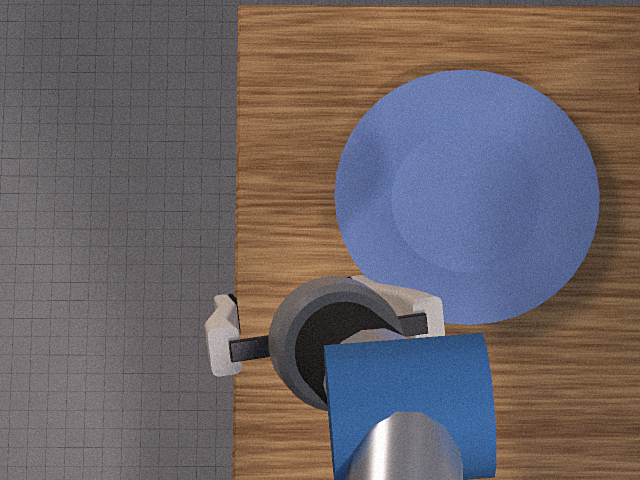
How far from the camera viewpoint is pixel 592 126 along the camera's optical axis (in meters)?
1.444

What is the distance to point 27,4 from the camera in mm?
2172

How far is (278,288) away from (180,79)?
0.770 m

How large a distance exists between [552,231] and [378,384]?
464 mm

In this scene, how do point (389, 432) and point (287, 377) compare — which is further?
point (287, 377)

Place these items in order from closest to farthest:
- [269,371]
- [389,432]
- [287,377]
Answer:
[389,432]
[287,377]
[269,371]

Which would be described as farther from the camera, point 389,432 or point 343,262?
point 343,262

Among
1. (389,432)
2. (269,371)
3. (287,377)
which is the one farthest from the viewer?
(269,371)

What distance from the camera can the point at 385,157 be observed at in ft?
4.686

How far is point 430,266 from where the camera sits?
1.413m

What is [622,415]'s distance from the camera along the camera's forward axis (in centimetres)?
139.3

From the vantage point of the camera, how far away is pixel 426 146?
143.6 centimetres

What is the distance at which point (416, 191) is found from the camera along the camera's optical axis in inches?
56.20

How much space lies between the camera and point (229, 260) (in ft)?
6.901

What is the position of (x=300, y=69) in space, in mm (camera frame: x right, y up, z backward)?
(-13, 117, -1454)

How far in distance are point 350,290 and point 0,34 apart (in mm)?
1098

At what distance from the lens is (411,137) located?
143.4 centimetres

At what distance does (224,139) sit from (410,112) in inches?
28.31

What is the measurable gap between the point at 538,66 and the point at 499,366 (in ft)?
0.693

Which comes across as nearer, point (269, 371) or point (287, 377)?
point (287, 377)

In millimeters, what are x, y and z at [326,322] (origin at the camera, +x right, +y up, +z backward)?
(3, -43, -1111)

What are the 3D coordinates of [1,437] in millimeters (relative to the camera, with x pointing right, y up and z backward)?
(-308, -191, -2058)

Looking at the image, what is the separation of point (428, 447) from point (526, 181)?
497 mm
